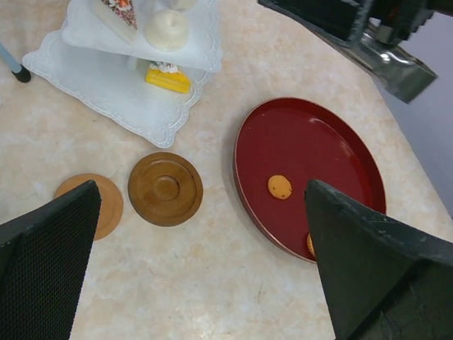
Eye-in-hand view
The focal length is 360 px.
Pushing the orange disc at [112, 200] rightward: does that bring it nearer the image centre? Yes
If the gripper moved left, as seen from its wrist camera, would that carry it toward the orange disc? Yes
